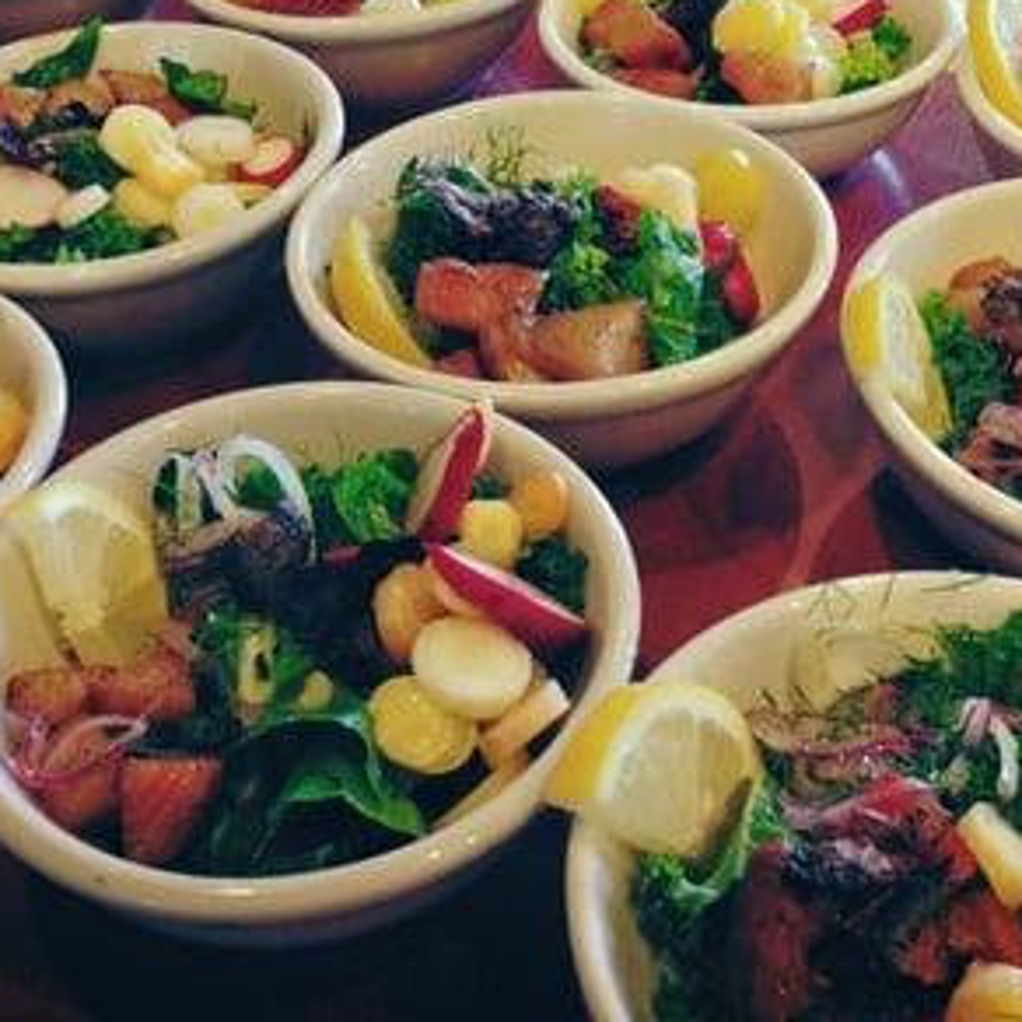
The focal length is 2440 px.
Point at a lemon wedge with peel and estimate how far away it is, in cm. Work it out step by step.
Position in the image: (659, 768)
Edge pixels: (551, 778), (761, 757)
Span in pixels = sqrt((761 - 551)^2 + (778 - 757)^2) = 211 px
True span ≈ 5.0 cm
Distance = focal length * true span / span in pixels = 2440 * 5.0 / 211 = 57.8 cm
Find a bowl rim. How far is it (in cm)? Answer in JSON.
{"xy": [288, 887], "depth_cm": 56.0}
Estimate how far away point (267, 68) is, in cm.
86.8
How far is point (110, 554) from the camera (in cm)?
65.1
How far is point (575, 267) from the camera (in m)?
0.734
